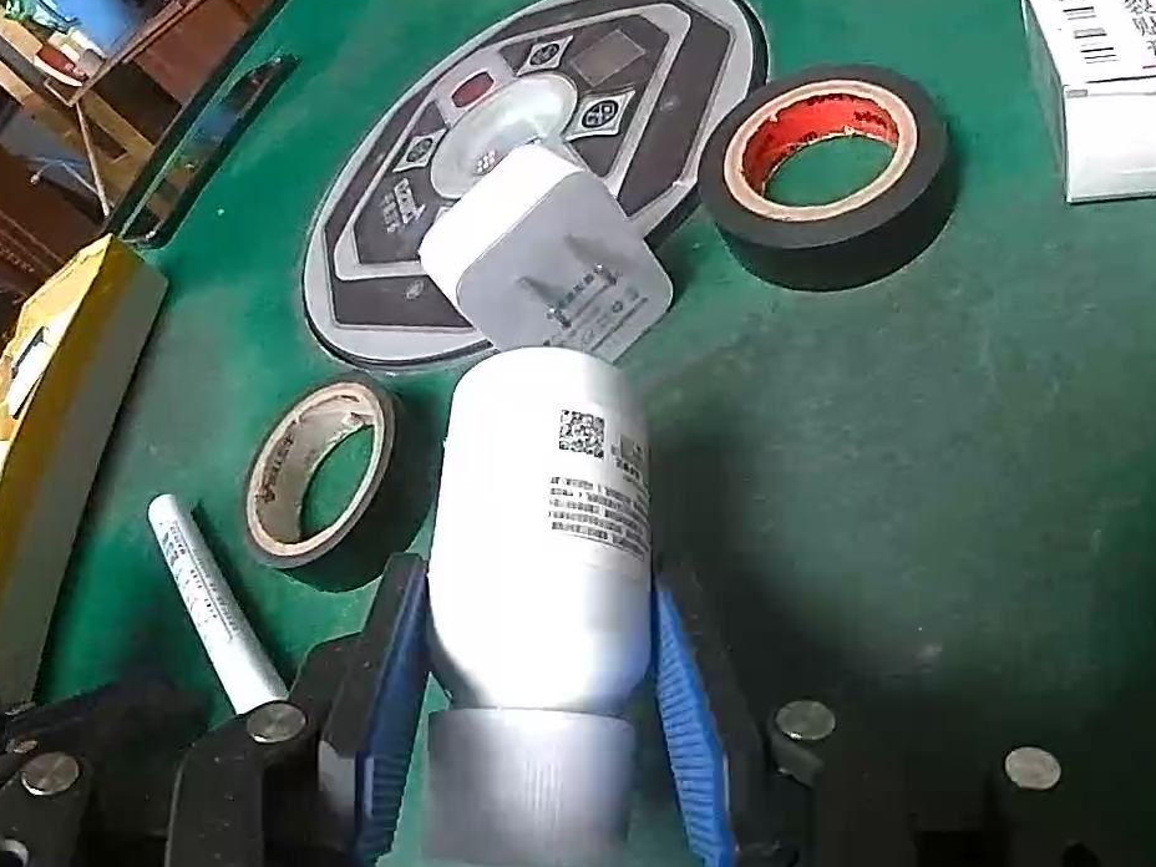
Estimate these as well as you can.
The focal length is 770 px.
Left/right direction to push the white bottle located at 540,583 to the small box located at 1120,66: right.
The answer for where the white bottle is vertically in the image relative to the small box located at 1120,66 is down.
